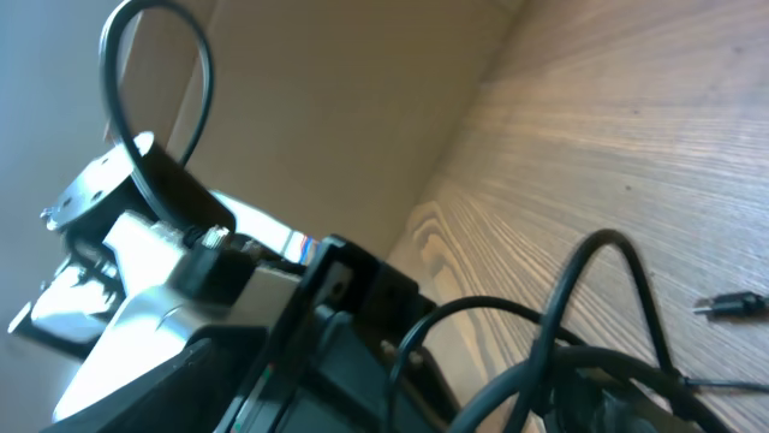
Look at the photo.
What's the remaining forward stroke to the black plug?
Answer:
110 millimeters
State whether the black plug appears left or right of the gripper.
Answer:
Right
